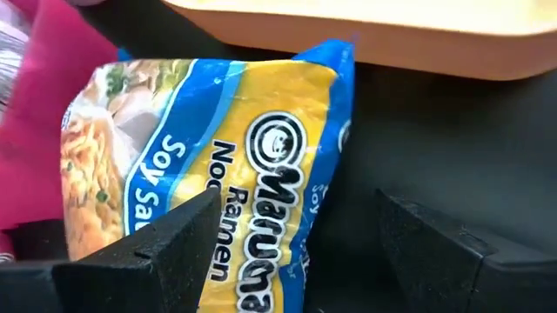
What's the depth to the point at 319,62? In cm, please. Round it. 10
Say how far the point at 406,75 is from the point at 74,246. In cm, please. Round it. 18
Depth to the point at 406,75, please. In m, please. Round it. 0.15
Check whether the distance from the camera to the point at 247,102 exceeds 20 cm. Nope
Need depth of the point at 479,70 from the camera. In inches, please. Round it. 4
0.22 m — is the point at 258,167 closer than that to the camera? Yep
